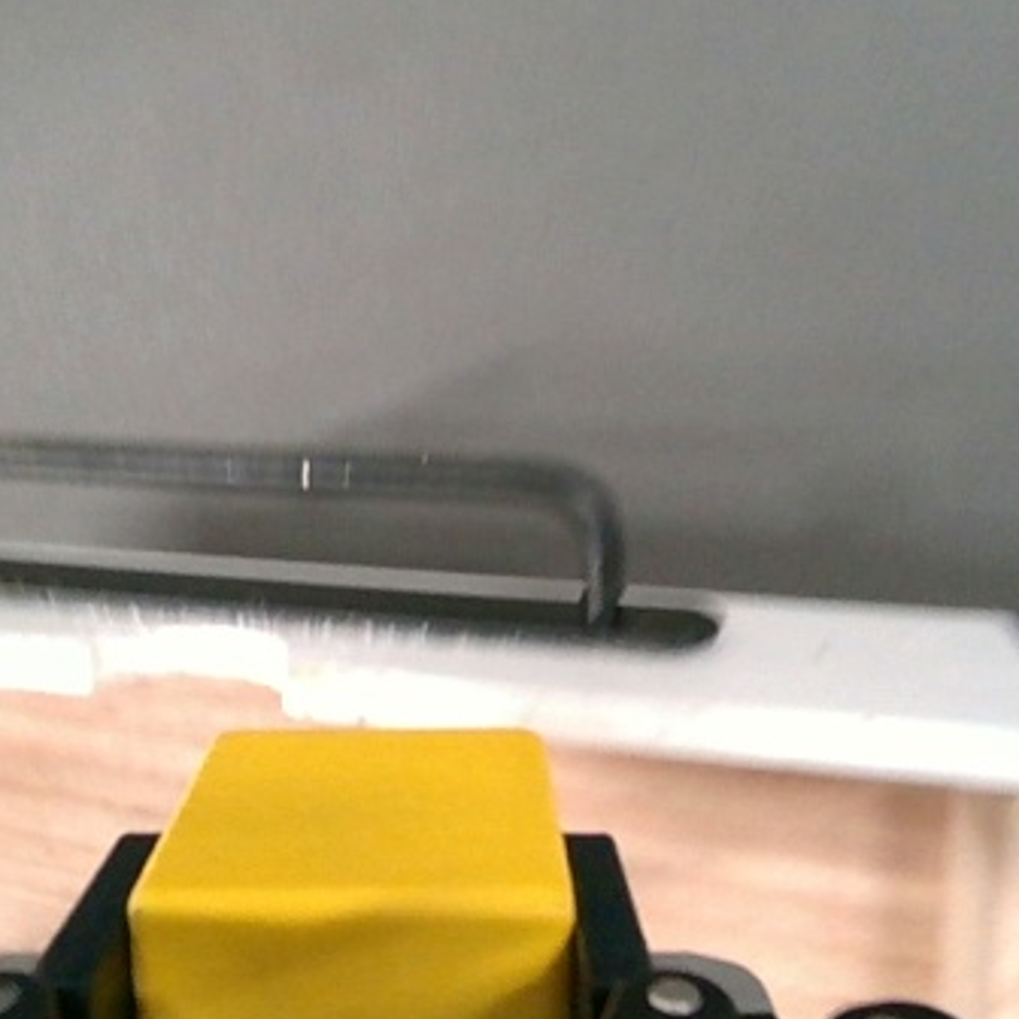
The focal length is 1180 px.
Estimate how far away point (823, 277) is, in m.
0.349
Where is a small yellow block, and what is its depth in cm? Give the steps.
Position in the image: (353, 917)
Edge pixels: (134, 975), (568, 975)
Size in pixels = 568 - 134 = 434 px
Physical size ≈ 4.7 cm
Depth = focal length * physical size / size in pixels = 1180 * 4.7 / 434 = 12.8 cm
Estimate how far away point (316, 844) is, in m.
0.136
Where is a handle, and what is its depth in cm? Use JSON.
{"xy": [562, 489], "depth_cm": 24.6}
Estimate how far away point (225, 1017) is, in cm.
12.7
